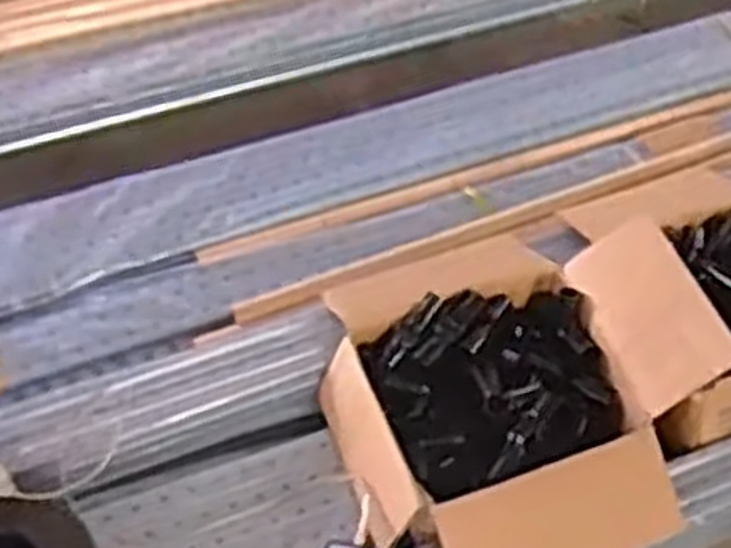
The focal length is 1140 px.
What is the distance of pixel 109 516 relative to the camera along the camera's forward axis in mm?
1472

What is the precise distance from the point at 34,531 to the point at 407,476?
1.407ft

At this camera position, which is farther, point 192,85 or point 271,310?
point 192,85

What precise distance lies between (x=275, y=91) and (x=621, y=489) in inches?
39.44

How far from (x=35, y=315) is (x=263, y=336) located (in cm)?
34.4

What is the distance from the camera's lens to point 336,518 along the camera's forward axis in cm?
143.5

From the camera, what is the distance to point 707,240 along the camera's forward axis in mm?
1594

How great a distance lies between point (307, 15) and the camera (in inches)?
79.34

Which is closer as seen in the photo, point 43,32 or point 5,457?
point 5,457

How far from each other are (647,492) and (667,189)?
0.555m

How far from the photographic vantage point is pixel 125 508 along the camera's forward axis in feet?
4.846

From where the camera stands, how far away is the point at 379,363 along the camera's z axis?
146.0 centimetres

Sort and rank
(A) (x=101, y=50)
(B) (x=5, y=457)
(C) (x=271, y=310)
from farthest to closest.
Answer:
1. (A) (x=101, y=50)
2. (C) (x=271, y=310)
3. (B) (x=5, y=457)

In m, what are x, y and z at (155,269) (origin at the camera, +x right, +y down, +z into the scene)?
(-0.300, -0.005, 1.705)

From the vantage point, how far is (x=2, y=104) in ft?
6.287

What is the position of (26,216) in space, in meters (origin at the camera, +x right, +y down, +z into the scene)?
(-0.499, -0.082, 1.773)

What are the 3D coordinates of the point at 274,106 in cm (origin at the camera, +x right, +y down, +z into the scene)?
(-15.1, -28.6, 200.6)

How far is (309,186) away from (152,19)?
0.448m

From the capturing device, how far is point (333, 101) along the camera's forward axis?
201.1 cm

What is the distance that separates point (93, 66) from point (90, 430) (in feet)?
2.338

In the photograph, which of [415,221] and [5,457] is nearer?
[5,457]

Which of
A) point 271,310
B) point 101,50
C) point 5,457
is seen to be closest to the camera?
point 5,457

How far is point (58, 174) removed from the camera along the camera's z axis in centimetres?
190.5
